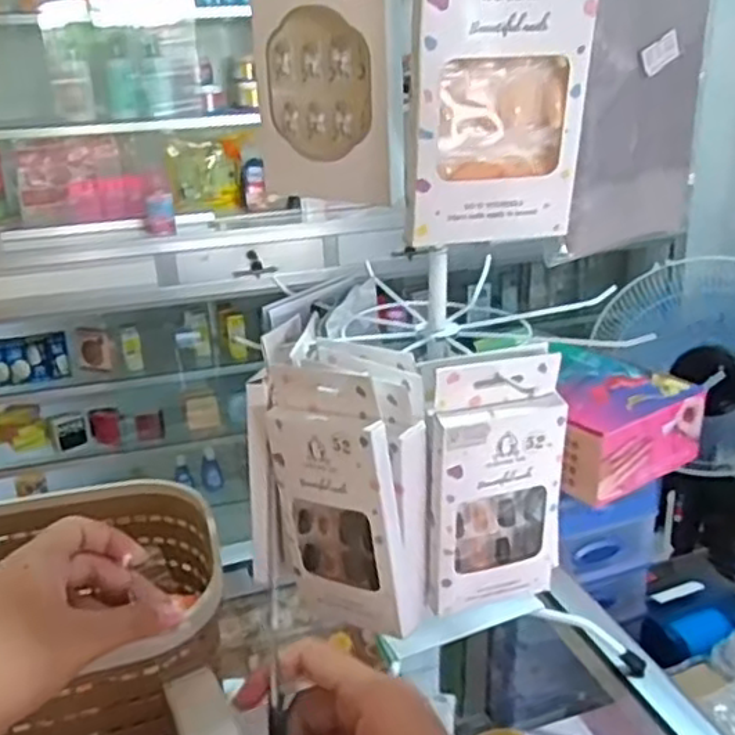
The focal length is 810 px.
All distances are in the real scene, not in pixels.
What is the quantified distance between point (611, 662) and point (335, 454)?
0.259 meters

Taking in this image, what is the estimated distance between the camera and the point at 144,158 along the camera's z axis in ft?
6.590

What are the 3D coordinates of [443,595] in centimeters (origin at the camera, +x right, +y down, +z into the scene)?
(4.0, 12.3, 44.0)

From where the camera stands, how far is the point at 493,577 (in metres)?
0.445

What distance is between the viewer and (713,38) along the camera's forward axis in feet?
7.955

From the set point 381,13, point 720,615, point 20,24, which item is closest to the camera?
point 381,13

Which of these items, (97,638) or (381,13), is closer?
(381,13)

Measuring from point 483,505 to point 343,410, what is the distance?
9.4cm

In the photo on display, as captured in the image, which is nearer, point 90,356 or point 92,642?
point 92,642

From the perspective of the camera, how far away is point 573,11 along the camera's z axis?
1.012ft

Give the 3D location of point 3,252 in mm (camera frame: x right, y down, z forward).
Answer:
(-787, -249, 1707)

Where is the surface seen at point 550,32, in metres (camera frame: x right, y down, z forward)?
(0.069, -0.127, 0.310)

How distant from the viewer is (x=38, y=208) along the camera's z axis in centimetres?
196.7

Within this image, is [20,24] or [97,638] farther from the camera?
[20,24]

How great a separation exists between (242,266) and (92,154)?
555 millimetres

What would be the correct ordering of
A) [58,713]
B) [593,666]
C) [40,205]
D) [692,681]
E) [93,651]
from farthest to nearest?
1. [40,205]
2. [692,681]
3. [593,666]
4. [58,713]
5. [93,651]

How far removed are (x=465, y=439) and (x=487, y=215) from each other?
116 millimetres

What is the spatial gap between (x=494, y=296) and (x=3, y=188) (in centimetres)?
123.4

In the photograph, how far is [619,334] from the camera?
157.0 cm

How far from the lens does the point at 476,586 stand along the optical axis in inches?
17.43

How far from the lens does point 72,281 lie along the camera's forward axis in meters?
1.767

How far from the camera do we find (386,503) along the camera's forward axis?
15.64 inches

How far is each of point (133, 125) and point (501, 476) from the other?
163.4 centimetres
